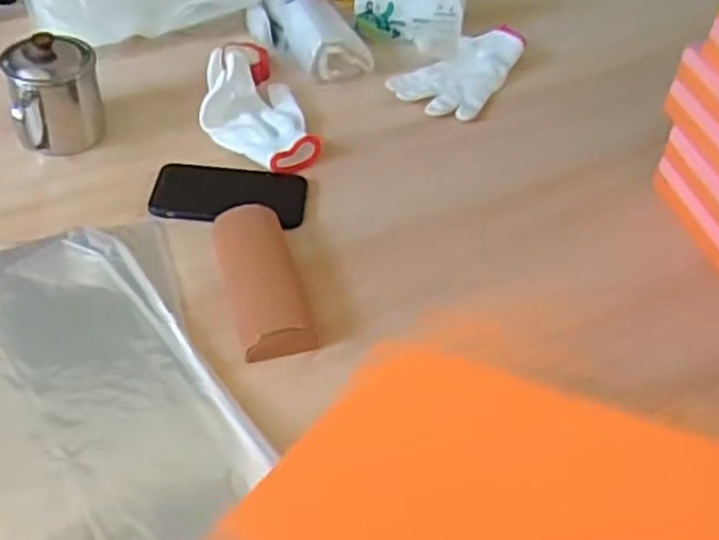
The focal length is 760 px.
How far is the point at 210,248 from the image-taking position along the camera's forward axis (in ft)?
2.374

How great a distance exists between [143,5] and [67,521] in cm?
70.4

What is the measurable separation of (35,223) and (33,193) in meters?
0.048

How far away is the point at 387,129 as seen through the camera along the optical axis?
93.6 cm

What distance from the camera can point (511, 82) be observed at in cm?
102.9

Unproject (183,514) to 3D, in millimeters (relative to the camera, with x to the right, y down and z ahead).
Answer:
(-123, 172, 535)

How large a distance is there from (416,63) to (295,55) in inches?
6.48

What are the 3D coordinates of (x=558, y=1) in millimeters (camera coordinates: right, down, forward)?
(324, -435, 1243)

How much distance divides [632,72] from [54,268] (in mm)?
792

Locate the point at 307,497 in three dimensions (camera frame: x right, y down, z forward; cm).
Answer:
(-3.1, 13.8, 46.2)

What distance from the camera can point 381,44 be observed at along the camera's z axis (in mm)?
1057

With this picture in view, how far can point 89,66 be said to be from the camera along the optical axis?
0.804m

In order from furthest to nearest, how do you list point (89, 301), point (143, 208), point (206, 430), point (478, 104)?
point (478, 104) > point (143, 208) > point (89, 301) > point (206, 430)

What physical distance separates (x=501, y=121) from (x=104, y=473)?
629 mm

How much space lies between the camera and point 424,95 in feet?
3.190

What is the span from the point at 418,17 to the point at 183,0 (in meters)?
0.318

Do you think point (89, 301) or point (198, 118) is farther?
point (198, 118)

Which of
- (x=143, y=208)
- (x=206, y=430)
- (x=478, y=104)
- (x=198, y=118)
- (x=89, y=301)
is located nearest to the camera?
(x=206, y=430)

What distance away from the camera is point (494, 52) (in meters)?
1.058

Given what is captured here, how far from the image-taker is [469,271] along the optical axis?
72.1cm

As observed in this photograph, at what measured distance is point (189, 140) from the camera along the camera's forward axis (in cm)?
84.7

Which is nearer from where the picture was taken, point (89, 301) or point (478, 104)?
point (89, 301)

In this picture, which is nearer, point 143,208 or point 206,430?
point 206,430
